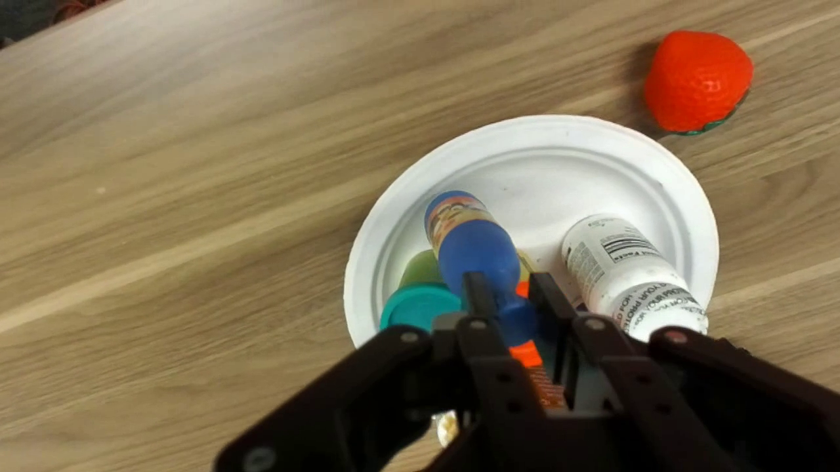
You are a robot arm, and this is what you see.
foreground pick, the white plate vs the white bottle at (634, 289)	The white bottle.
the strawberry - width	4 centimeters.
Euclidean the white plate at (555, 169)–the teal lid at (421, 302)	11 centimeters.
